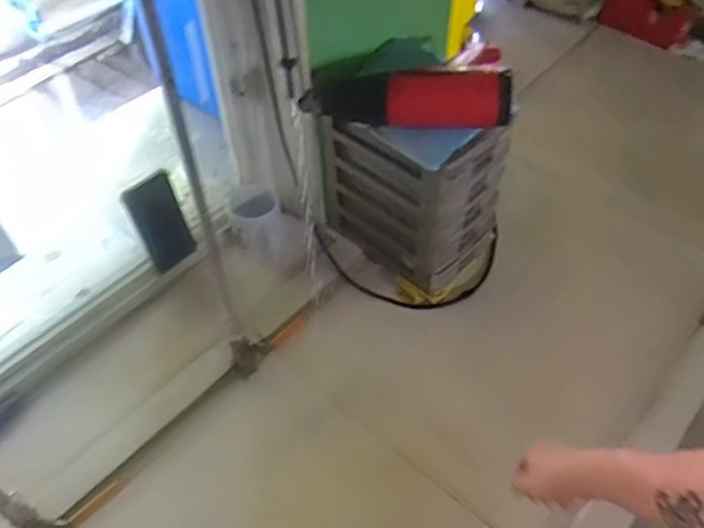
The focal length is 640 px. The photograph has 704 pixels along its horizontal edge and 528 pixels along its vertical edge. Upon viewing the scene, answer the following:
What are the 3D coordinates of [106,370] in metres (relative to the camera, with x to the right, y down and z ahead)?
(-0.376, 0.164, 0.990)

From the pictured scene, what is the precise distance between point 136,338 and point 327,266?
1.052ft

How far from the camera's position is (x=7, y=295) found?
34.98 inches

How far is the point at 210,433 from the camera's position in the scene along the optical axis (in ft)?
2.856

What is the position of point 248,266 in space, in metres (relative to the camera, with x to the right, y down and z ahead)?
(-0.167, 0.004, 1.039)

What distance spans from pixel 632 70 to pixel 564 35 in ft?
0.599

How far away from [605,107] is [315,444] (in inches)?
44.78

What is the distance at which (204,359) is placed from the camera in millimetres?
924

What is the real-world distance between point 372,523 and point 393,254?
398 millimetres

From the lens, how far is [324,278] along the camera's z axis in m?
0.982

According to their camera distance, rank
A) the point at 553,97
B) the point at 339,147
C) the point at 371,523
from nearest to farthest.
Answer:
the point at 371,523 → the point at 339,147 → the point at 553,97

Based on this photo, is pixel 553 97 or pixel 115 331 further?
pixel 553 97

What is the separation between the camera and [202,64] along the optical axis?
90.6cm

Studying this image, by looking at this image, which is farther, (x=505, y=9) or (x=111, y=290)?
(x=505, y=9)

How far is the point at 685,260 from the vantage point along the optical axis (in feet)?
3.626

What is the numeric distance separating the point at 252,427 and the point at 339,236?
0.354 meters

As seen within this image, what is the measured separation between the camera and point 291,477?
85.7 cm

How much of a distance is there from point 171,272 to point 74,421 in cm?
26.0

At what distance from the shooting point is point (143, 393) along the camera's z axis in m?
1.016

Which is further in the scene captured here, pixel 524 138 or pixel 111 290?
pixel 524 138

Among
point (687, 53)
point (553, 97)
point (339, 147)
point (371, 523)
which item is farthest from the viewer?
point (553, 97)

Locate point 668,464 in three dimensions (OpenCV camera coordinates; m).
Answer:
(0.246, 0.156, 0.494)

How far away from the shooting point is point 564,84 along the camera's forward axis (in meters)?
1.556
